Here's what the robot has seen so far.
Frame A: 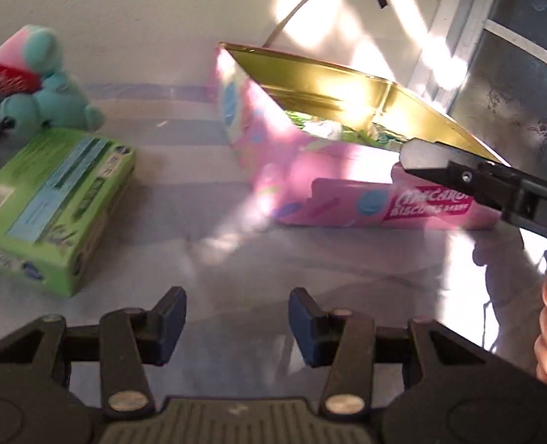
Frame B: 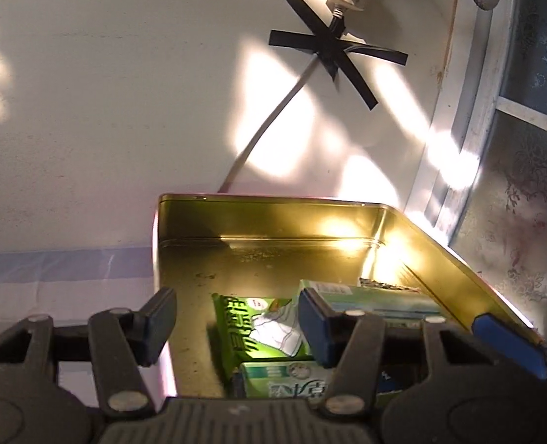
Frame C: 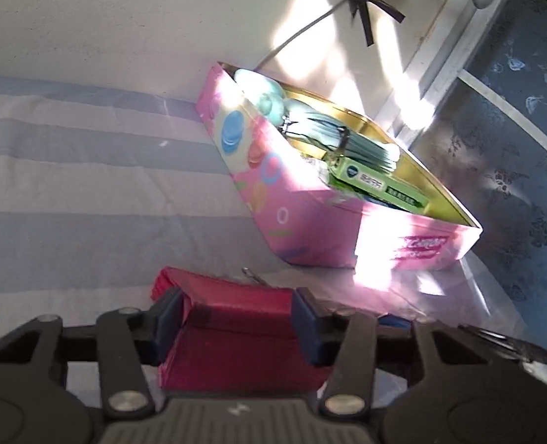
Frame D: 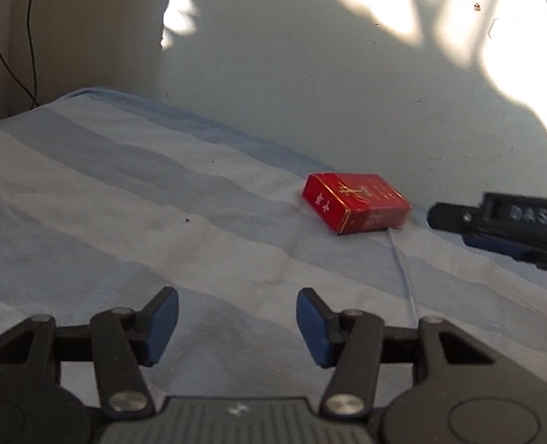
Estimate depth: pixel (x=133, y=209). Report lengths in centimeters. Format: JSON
{"value_cm": 23.1}
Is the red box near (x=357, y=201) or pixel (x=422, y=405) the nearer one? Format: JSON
{"value": "pixel (x=422, y=405)"}
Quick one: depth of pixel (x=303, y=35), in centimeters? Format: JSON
{"value_cm": 32.8}
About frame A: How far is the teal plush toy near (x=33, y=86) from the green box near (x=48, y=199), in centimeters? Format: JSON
{"value_cm": 9.9}
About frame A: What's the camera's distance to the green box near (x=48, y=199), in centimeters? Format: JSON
{"value_cm": 17.5}
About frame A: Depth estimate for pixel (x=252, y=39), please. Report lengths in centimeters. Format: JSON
{"value_cm": 47.9}
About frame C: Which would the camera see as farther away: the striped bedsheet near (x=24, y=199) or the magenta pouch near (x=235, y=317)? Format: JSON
{"value": "striped bedsheet"}
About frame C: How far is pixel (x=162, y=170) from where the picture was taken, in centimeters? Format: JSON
{"value_cm": 30.8}
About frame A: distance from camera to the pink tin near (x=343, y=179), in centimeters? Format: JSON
{"value_cm": 25.2}
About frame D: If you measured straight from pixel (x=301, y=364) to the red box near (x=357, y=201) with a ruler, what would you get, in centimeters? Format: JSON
{"value_cm": 15.2}
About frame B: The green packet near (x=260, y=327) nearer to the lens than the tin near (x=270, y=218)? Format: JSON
{"value": true}
